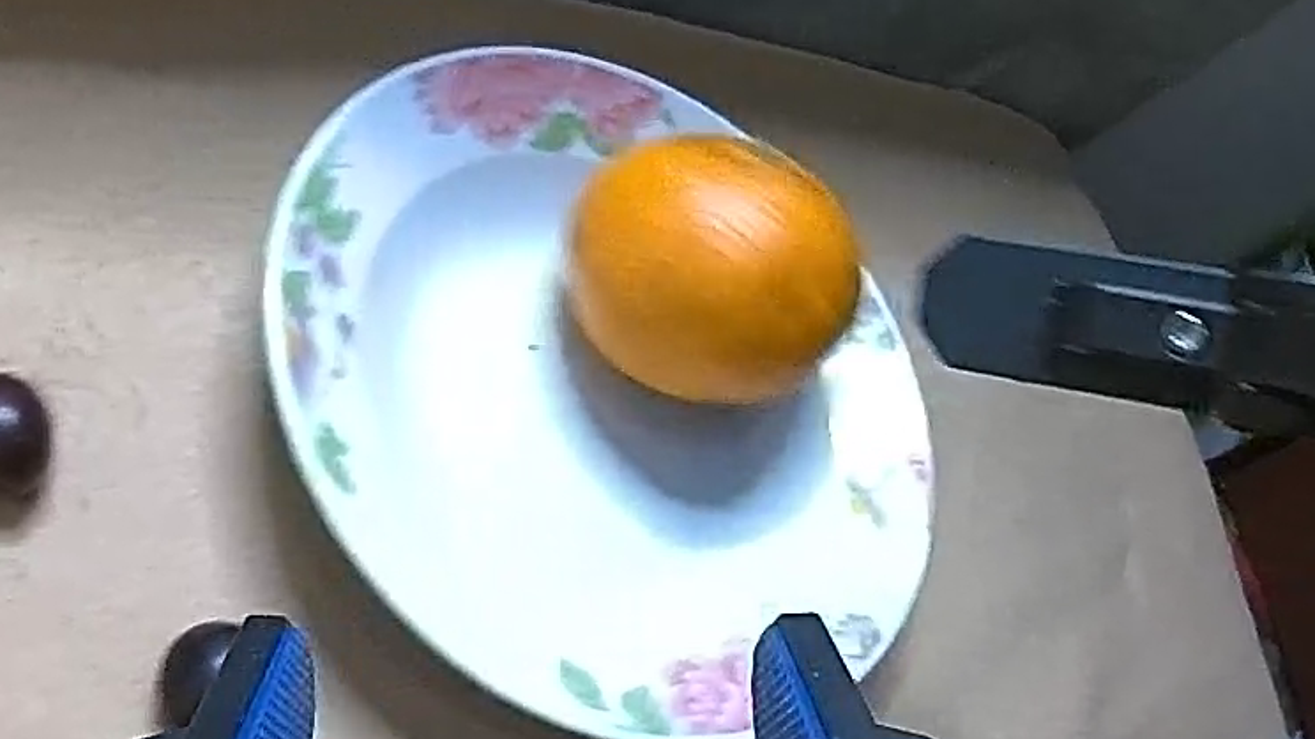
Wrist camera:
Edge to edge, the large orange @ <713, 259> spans 0.07 m.
